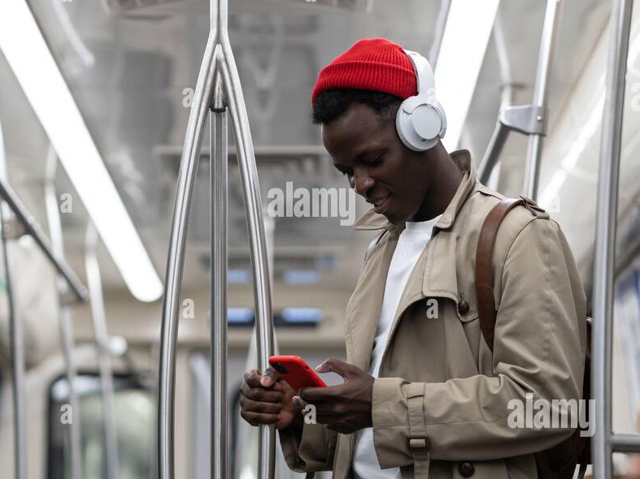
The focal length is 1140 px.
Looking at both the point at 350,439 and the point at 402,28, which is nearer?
the point at 350,439

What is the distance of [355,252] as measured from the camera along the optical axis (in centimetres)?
695

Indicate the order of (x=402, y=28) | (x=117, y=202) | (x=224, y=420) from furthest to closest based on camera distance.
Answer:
1. (x=117, y=202)
2. (x=402, y=28)
3. (x=224, y=420)

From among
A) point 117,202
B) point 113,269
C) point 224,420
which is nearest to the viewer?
point 224,420

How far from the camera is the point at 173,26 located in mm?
3607

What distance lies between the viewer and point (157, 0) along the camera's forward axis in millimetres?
3396

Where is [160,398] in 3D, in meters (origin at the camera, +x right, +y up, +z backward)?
(-0.27, -0.27, -1.95)

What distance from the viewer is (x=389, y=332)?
66.5 inches

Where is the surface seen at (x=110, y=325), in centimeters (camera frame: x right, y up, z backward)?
(-159, -66, -864)

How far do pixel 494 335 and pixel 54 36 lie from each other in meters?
2.48

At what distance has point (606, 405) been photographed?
5.43ft

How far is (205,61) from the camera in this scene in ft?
6.83

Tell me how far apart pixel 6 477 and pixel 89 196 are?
12.7ft

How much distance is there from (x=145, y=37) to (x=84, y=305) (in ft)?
16.7

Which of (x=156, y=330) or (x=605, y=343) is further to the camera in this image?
(x=156, y=330)

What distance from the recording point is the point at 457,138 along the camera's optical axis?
406 cm

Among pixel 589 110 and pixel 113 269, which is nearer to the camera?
pixel 589 110

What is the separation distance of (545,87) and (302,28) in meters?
1.00

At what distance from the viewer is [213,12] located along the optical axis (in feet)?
6.98

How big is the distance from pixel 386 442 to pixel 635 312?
378cm

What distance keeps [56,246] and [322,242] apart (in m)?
1.89

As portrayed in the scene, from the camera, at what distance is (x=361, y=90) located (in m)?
1.77

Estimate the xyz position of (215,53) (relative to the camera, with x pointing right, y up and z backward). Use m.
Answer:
(-0.19, 0.34, -2.08)
